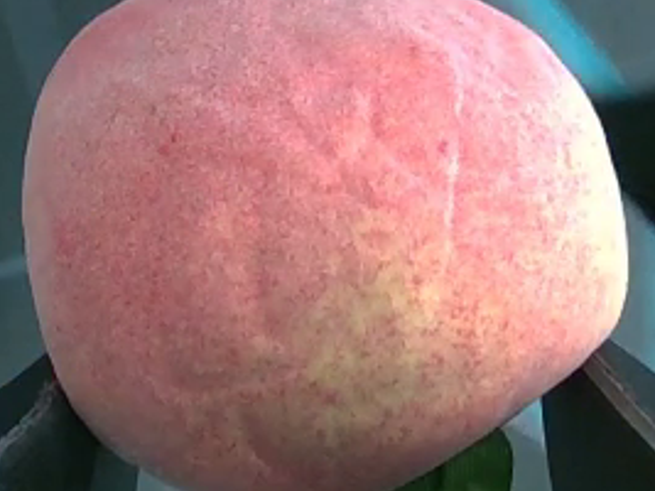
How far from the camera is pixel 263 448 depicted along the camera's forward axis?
96 millimetres

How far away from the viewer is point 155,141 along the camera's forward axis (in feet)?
0.320

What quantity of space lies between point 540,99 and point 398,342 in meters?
0.033

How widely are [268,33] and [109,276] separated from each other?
3.0 cm

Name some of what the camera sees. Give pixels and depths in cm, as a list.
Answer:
- peach (315, 224): 9.3 cm

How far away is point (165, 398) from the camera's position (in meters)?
0.097

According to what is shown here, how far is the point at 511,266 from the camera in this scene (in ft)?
0.323

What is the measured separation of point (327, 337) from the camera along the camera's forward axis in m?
0.093

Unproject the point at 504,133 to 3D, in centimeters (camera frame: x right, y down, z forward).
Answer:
(1.9, -1.2, 10.0)

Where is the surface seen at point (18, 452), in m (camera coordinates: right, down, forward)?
(-0.029, 0.019, 0.092)

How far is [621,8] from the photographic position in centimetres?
55.3

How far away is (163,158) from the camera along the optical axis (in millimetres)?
97

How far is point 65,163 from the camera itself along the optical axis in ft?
0.339

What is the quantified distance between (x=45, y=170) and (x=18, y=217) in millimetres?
249
